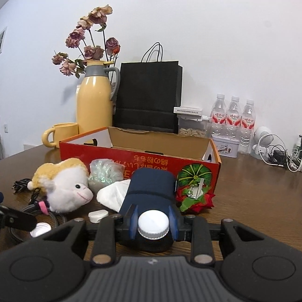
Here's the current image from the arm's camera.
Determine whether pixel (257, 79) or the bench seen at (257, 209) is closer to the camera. bench seen at (257, 209)
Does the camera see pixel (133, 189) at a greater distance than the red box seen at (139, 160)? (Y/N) N
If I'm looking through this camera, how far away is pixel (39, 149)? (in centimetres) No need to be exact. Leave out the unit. 52
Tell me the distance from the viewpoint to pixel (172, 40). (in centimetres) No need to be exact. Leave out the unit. 66
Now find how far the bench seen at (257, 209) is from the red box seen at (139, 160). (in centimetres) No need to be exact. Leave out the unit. 24
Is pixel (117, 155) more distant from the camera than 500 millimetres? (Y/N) N
